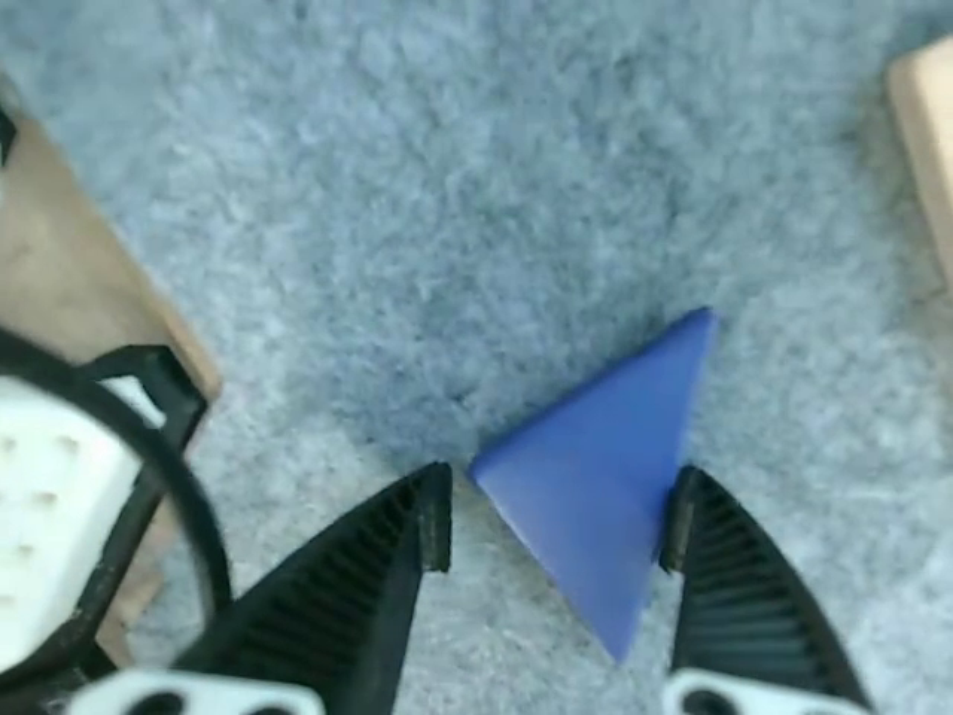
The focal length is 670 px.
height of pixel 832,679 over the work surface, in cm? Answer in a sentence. Pixel 832,679 is 4.4 centimetres above the work surface.
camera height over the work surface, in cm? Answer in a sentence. The camera is 10.9 centimetres above the work surface.
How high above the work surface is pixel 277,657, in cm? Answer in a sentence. Relative to the work surface, the height of pixel 277,657 is 4.2 centimetres.
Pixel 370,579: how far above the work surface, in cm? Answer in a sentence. Measured up from the work surface, pixel 370,579 is at 2.7 centimetres.
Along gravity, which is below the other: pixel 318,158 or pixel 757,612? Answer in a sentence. The one that's lower is pixel 318,158.
